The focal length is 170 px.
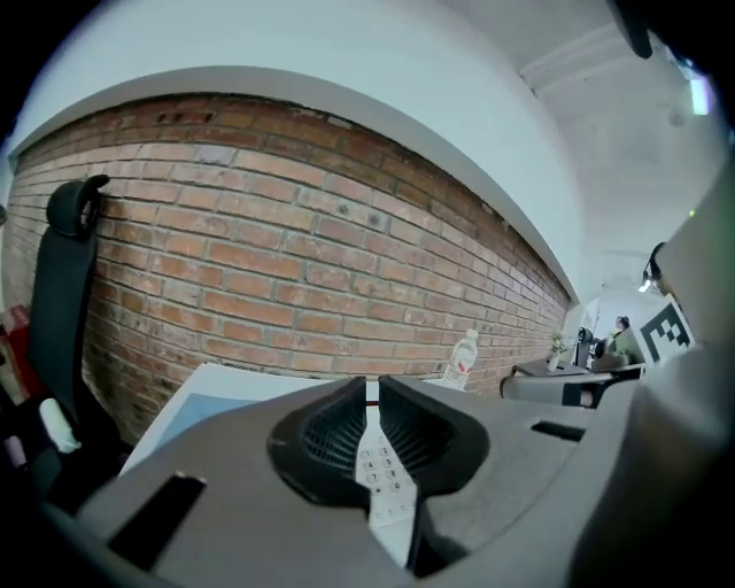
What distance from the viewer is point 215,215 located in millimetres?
310

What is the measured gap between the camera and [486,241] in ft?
2.046

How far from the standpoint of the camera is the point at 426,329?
565 mm

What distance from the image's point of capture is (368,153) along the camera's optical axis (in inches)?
16.08

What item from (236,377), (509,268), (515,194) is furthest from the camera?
(509,268)

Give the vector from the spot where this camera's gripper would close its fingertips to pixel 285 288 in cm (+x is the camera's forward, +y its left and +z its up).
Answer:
(28.6, 20.9, 6.3)

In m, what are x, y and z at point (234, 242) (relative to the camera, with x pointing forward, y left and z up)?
(0.338, 0.311, 0.116)

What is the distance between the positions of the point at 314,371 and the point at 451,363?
0.401m

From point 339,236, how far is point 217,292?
1.085 feet

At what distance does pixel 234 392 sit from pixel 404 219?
61.2cm

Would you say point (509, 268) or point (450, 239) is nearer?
point (450, 239)

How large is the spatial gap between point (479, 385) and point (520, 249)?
0.760 meters

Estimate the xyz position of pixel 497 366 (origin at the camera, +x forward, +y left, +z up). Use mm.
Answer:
(813, -735, -423)

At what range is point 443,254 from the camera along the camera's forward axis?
21.55 inches

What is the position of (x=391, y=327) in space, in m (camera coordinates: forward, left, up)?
(0.514, -0.067, -0.106)

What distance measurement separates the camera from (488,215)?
2.002ft

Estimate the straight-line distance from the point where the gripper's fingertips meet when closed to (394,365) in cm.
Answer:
47.7

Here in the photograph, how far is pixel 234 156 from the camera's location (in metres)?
0.297

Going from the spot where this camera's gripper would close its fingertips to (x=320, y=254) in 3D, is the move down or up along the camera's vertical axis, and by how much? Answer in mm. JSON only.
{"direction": "up", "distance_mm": 148}

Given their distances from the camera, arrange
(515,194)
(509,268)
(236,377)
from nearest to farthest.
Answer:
(236,377) < (515,194) < (509,268)

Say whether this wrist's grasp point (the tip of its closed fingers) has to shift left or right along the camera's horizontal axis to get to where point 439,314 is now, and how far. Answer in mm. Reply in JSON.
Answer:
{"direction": "right", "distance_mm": 237}

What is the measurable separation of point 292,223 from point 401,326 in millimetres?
420

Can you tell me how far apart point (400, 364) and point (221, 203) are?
2.238 ft

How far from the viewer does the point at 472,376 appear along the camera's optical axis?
726 mm

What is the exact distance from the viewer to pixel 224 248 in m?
0.331

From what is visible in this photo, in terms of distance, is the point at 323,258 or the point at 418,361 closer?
the point at 323,258

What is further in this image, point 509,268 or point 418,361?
point 509,268
